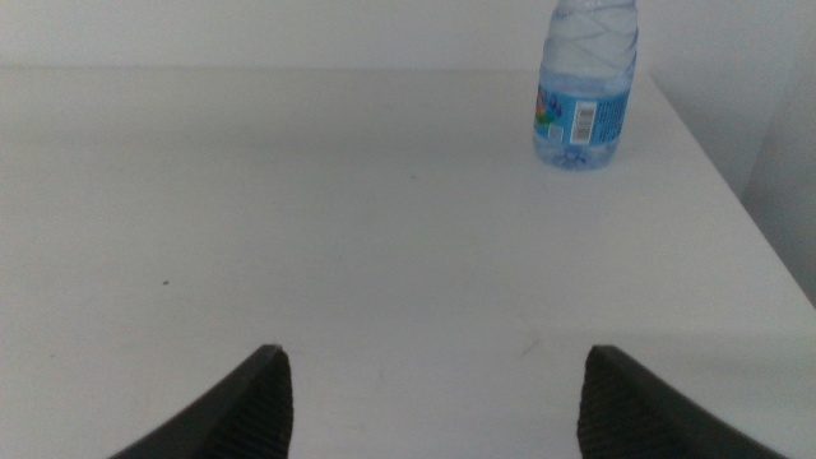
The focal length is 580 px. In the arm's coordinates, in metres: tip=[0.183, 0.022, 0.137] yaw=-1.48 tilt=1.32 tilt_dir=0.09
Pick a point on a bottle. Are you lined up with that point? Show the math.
Bottle: at (590, 45)
Spot straight below the gripper: below the image
Offset right in the image ≈ 0.115 m
Offset up in the image ≈ 0.311 m
Image right, in the arm's axes = (cos(yaw), sin(yaw)) = (cos(-1.48), sin(-1.48)) = (0.091, -0.996)
Image up, in the arm's axes = (-sin(yaw), cos(yaw)) = (0.996, 0.091)
Move = offset right * image right + offset up * image up = 0.115 * (0.091, -0.996) + 0.311 * (0.996, 0.091) = (0.320, -0.086) m
New position = tip + move = (0.183, 0.022) + (0.320, -0.086) = (0.503, -0.064) m
Length of the move = sqrt(0.320^2 + (-0.086)^2) = 0.331 m
Lined up (within 0.02 m)? 0.331 >= 0.02, so no
